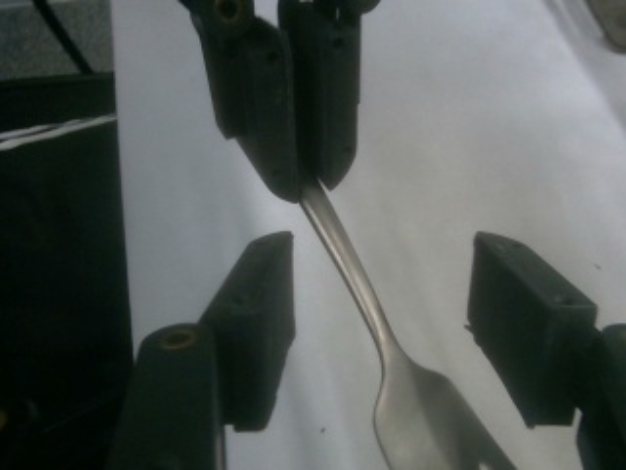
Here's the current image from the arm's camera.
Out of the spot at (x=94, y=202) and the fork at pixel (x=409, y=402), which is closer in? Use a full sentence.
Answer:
From the camera's viewpoint, the closer of the spot at (x=94, y=202) and the fork at pixel (x=409, y=402) is the fork at pixel (x=409, y=402).
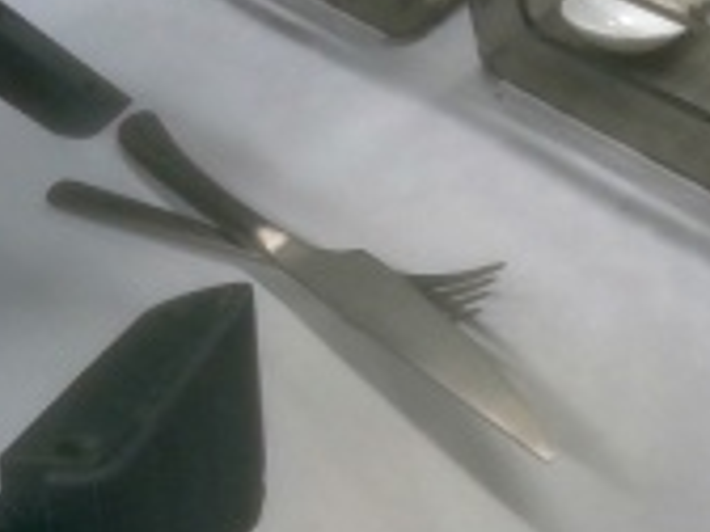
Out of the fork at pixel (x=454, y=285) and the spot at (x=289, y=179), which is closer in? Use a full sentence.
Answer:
From the camera's viewpoint, the closer of the fork at pixel (x=454, y=285) and the spot at (x=289, y=179) is the fork at pixel (x=454, y=285).
